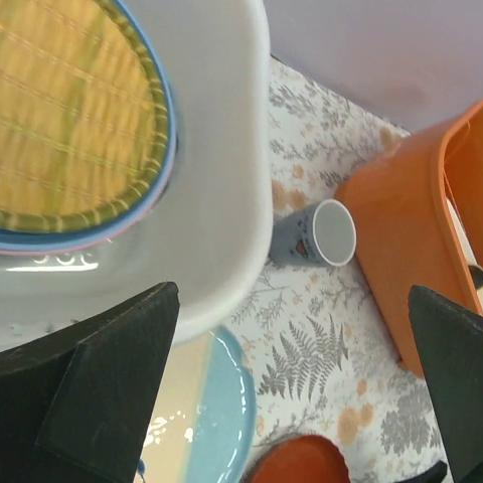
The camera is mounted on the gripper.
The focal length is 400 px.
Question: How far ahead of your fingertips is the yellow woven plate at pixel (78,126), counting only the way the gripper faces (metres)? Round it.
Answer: 0.13 metres

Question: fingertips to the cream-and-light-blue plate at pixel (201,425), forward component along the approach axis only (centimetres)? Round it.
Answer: 2 centimetres

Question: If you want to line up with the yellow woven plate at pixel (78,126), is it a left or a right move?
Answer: Left

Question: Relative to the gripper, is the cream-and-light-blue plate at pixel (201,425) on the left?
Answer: Yes

